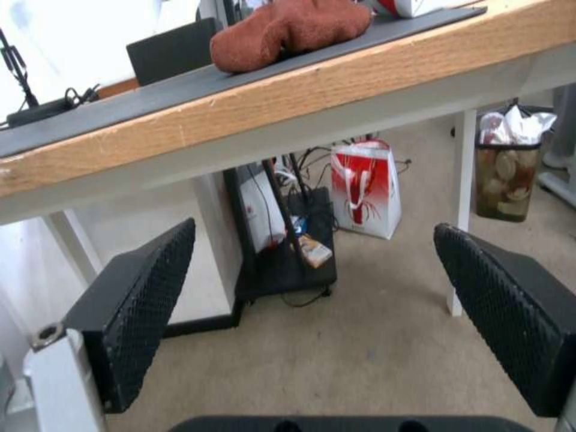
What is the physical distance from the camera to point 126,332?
0.247ft

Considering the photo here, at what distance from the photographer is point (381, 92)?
18.9 cm

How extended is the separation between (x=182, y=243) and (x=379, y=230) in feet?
4.352

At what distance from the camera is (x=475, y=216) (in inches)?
52.30

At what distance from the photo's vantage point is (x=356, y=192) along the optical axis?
1.374m

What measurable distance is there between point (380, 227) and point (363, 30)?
1.160m

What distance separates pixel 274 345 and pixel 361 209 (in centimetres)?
63.4

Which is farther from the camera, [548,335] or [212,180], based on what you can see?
[212,180]

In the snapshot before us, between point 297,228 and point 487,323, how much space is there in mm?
1318

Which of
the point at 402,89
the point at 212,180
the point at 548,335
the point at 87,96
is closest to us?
the point at 548,335

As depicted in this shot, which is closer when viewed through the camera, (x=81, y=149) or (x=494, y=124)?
(x=81, y=149)

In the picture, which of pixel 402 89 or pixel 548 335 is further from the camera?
pixel 402 89

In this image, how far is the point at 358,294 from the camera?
1.142 metres

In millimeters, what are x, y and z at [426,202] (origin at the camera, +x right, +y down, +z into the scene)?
(694, -58, 1465)

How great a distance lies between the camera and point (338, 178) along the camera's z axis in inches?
55.72

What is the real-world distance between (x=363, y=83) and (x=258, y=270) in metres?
1.128

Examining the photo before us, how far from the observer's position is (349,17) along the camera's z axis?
24.3 centimetres

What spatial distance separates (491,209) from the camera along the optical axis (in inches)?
50.93

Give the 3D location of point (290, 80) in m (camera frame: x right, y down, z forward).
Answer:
(0.001, -0.067, 0.191)

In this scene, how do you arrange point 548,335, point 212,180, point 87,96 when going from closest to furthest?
point 548,335 → point 87,96 → point 212,180

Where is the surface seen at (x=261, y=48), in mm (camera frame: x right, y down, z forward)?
(-22, -105, 243)

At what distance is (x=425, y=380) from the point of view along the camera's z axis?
851 mm

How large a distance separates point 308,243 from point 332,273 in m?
0.195
